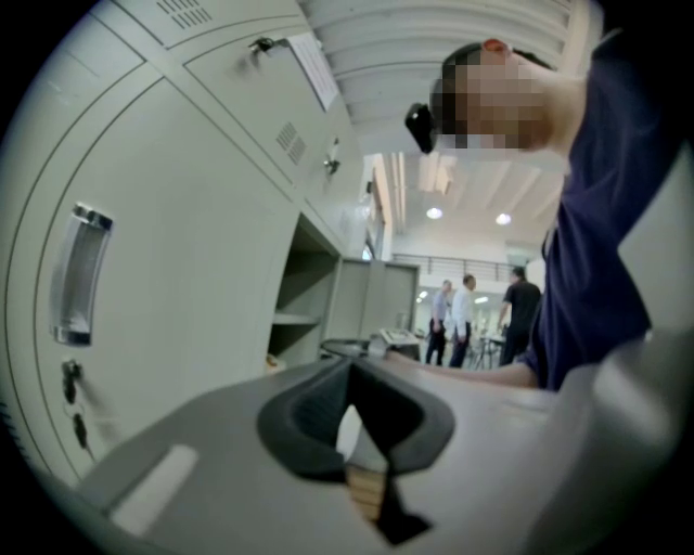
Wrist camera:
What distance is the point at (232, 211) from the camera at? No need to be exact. about 17 cm
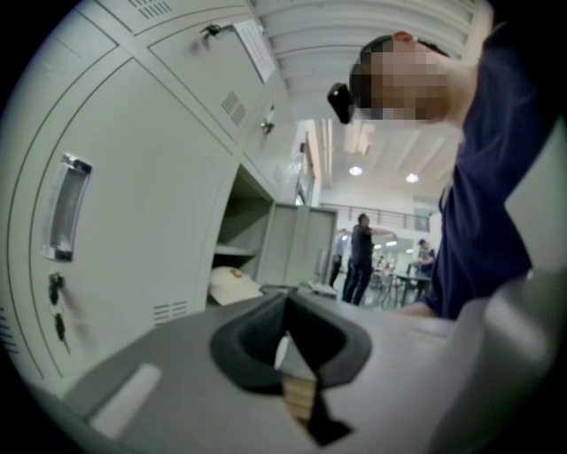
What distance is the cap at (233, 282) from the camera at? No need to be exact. about 34 cm
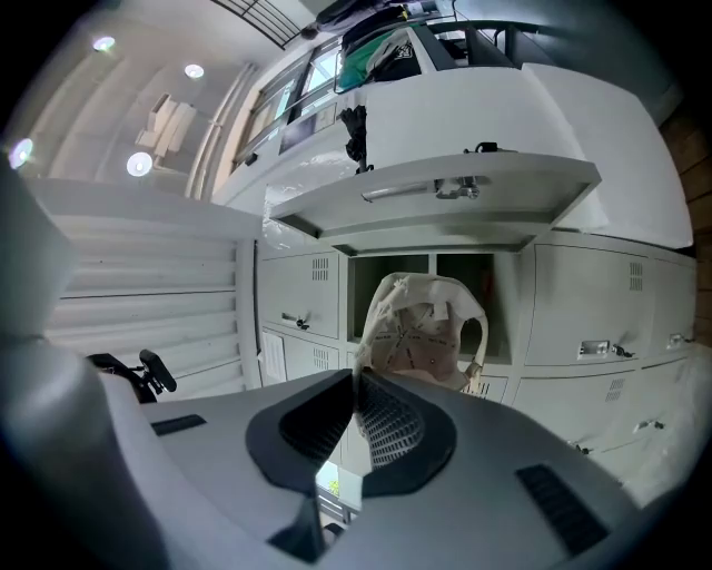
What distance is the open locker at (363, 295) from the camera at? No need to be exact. about 54 cm
